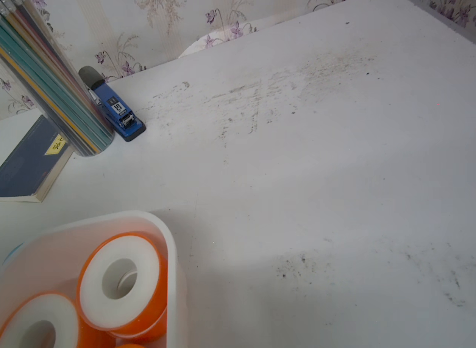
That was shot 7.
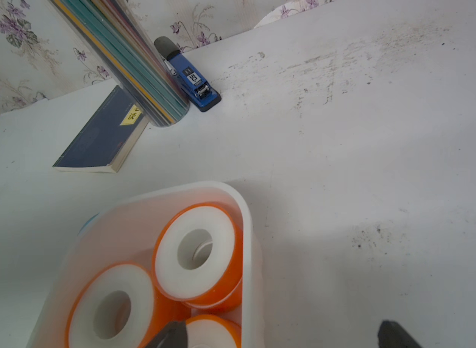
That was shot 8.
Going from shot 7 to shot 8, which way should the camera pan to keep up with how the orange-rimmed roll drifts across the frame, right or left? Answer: Right.
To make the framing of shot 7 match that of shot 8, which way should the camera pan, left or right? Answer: Left.
